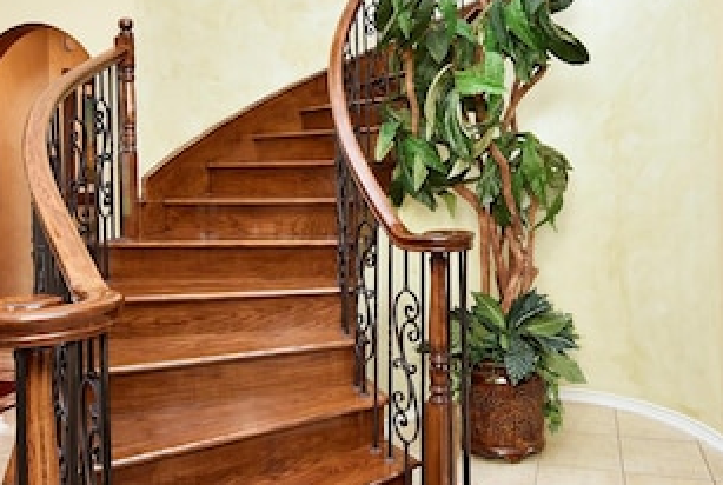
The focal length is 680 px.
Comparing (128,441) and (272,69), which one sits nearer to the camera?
(128,441)

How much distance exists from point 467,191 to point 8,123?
11.0ft

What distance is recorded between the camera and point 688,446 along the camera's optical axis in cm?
326

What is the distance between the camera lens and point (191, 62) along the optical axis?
3737mm

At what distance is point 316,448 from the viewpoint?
2.42m

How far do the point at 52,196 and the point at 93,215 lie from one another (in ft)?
3.69

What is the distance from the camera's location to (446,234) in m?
2.22

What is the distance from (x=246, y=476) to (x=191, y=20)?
2.47 m

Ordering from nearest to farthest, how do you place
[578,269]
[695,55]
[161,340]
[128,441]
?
1. [128,441]
2. [161,340]
3. [695,55]
4. [578,269]

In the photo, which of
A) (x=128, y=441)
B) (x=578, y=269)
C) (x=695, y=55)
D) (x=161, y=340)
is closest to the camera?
(x=128, y=441)

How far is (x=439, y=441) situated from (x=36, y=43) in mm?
4230

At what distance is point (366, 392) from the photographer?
2580 mm

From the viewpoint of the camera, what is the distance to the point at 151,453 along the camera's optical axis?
211 centimetres

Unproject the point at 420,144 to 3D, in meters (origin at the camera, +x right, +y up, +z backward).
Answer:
(0.28, 0.46, -3.09)

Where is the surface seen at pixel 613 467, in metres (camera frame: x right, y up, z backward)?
(1.15, -1.01, -3.09)

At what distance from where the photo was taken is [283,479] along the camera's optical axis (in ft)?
7.50

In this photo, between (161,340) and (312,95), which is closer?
(161,340)

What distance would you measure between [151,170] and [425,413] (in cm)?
202

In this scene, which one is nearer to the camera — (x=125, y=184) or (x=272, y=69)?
(x=125, y=184)

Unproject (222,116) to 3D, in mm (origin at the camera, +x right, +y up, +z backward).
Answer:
(-786, 741, -3955)

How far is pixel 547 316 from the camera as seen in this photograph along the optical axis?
3.27m

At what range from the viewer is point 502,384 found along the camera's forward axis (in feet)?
10.4

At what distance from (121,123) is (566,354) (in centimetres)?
248
